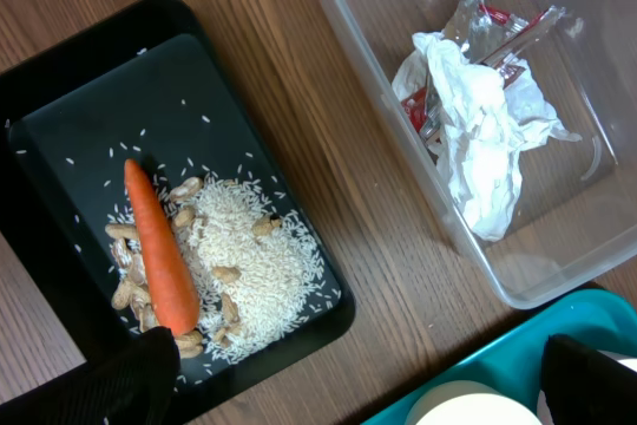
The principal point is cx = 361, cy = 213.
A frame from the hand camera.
**Question:** Give me the signed offset of the carrot from the camera along each of the axes x forward, y left, z up, in inches.
**Answer:** (11.0, 5.4, -2.5)

